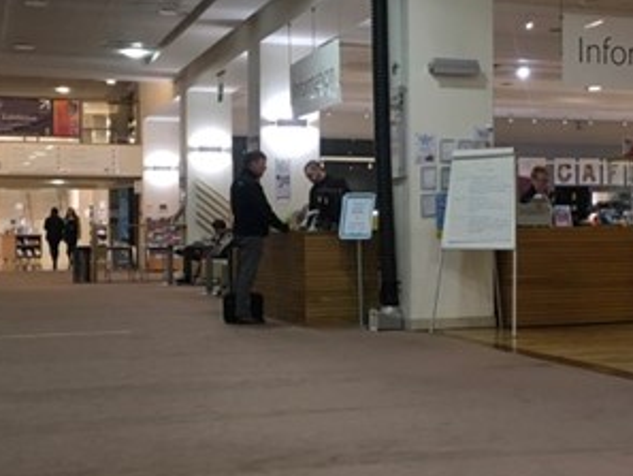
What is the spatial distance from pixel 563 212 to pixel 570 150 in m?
17.2

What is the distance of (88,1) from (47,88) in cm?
1335

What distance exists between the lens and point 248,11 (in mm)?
12333

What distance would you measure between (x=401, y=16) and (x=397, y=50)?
274 mm

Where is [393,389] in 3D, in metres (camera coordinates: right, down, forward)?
(0.40, 0.78, 5.34)

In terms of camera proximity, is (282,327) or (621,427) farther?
(282,327)

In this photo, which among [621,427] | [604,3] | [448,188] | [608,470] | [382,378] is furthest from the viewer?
[604,3]

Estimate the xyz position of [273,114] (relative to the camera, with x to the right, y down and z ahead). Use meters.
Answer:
(-0.52, -1.52, 12.77)

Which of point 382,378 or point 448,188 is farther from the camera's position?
point 448,188

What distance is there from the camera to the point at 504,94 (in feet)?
67.0

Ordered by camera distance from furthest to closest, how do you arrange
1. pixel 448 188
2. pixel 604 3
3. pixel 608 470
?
pixel 604 3 → pixel 448 188 → pixel 608 470

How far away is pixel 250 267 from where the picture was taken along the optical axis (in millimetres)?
8994

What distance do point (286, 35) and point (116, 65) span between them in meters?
5.11

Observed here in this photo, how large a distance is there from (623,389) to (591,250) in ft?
11.6

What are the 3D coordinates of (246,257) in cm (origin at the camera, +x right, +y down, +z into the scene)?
(-60, 16, 904)

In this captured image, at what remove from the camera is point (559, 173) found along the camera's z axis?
719 inches

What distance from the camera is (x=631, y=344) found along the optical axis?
7.10 meters

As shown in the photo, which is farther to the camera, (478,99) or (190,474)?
(478,99)

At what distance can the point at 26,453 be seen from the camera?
13.3 ft

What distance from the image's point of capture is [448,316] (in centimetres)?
832

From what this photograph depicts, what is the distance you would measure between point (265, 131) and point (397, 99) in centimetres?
455

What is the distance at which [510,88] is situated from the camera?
64.7 feet

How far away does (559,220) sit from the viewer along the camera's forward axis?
914cm
